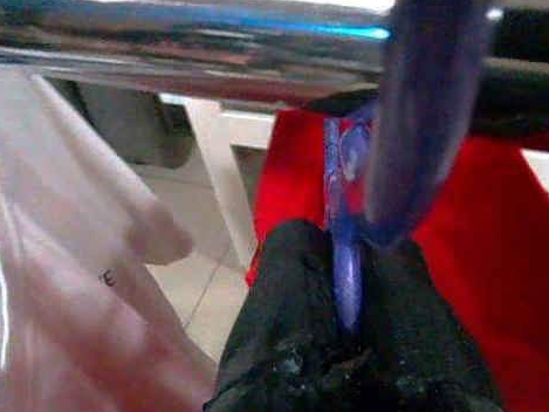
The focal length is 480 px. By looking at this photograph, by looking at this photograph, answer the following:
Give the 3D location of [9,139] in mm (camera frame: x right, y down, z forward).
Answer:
(-162, -41, 300)

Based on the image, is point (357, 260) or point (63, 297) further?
point (63, 297)

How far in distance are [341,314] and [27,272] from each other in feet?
0.844

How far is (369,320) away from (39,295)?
26.2 cm

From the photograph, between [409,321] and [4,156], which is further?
[4,156]

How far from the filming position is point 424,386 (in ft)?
0.180

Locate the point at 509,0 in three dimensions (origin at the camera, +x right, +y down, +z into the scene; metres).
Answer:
(0.029, -0.025, 0.056)

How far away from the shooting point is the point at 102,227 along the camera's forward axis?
0.388m

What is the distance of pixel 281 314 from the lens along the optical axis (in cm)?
6.3

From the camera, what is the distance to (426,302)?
6.6 cm

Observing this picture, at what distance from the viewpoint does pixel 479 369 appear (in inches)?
2.33

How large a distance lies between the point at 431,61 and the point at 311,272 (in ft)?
0.112

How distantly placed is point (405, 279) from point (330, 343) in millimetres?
16

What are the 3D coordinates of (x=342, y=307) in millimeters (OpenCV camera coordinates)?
(10, 15, 68)

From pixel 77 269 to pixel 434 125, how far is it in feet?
0.995

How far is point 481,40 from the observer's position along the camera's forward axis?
60 millimetres

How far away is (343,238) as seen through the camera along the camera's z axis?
7.4 cm

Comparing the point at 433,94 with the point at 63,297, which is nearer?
the point at 433,94

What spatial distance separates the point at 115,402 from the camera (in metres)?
0.309

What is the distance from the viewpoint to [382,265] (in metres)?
0.071
